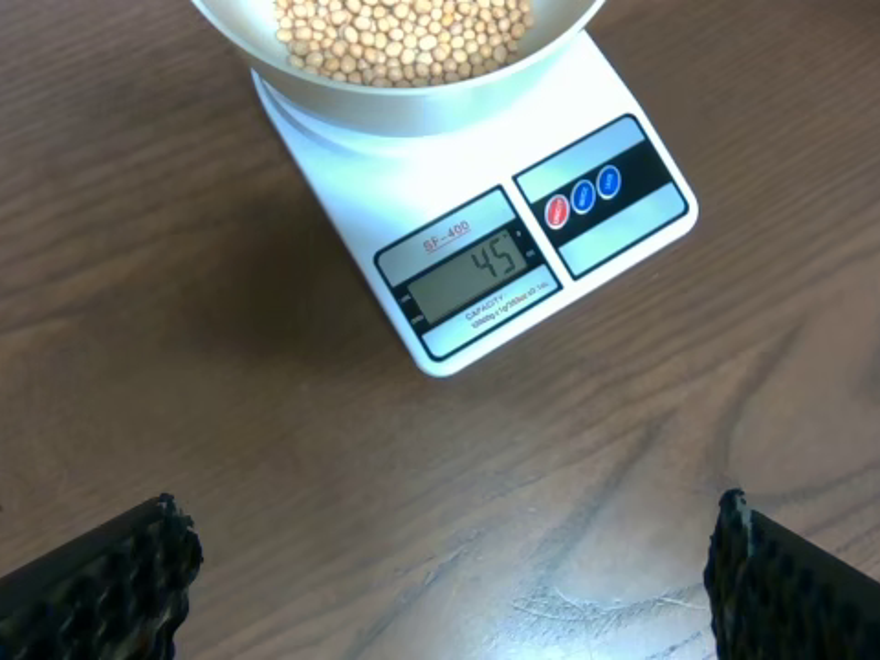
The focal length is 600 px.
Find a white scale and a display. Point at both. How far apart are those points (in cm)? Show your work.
White scale: pixel (495, 213), depth ≈ 27.1 cm
Display: pixel (492, 263), depth ≈ 26.9 cm
Difference across the image ≈ 2.3 cm
Depth difference = 27.1 - 26.9 = 0.2 cm
Straight-line distance = √(difference across the image² + depth difference²) = √(2.3² + 0.2²) = 2.3 cm
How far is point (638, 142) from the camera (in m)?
0.281
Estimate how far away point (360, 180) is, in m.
0.266
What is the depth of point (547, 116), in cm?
27.8
